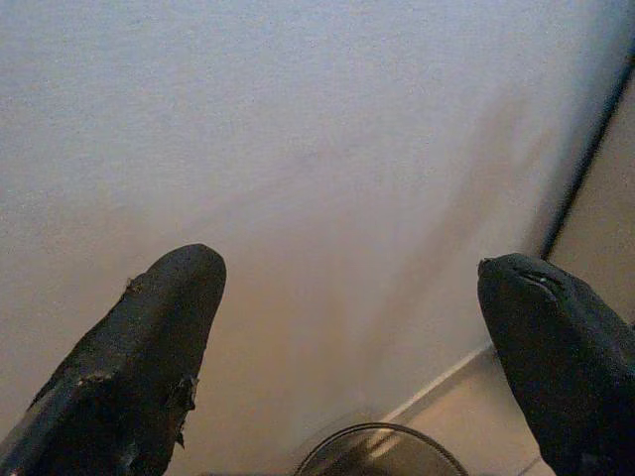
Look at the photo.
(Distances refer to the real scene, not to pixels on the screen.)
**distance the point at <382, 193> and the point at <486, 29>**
Approx. 150 millimetres

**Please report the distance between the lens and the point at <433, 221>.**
Approx. 430 millimetres

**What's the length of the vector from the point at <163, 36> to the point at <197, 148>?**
Approx. 61 millimetres

